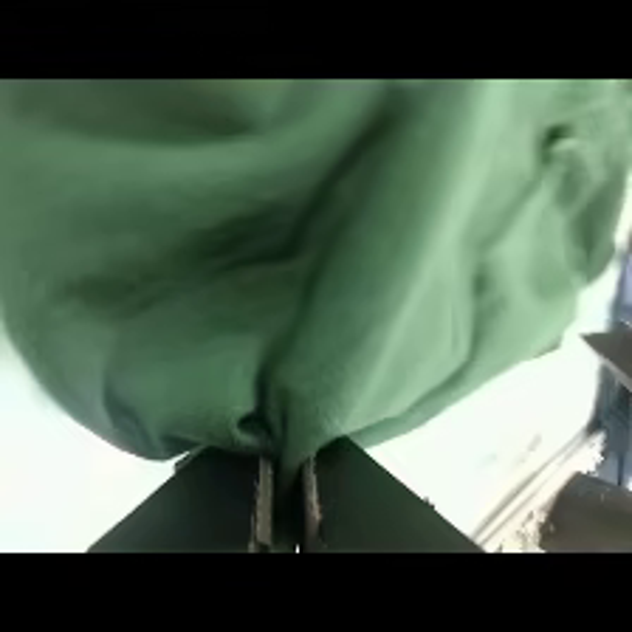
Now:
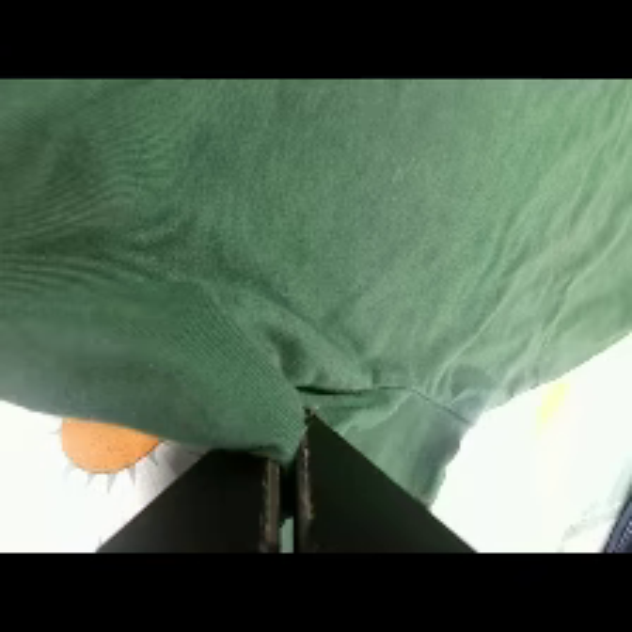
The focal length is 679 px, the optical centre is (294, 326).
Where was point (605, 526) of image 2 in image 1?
[585, 389]
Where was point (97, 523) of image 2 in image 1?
out of view
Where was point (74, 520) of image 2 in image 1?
out of view
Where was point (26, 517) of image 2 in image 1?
out of view
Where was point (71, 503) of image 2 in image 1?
out of view
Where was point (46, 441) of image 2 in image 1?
out of view
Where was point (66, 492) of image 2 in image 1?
out of view
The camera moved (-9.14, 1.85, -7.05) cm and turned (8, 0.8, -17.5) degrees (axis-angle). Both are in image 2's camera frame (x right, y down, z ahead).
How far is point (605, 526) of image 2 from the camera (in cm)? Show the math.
Same point in image 1: (585, 389)
Lens distortion: small
Without the rotation = (585, 389) rotated by (-8, -0.8, 17.5) degrees = (535, 571)
Shift in x = 535 − 605 = -70 px
Pixels from centre = 535 − 294 = 241 px
Depth = (focal length × move right − pixels from centre × move ahead) / shift = (679 × (-9.14) − 241 × (-7.05)) / (-70) = (-6206.06 − (-1699.05)) / (-70) = -4507.01 / (-70) = 64.4 cm
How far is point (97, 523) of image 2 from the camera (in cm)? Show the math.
Same point in image 1: out of view, so can't triangulate
Depth ≈ 20.3 cm
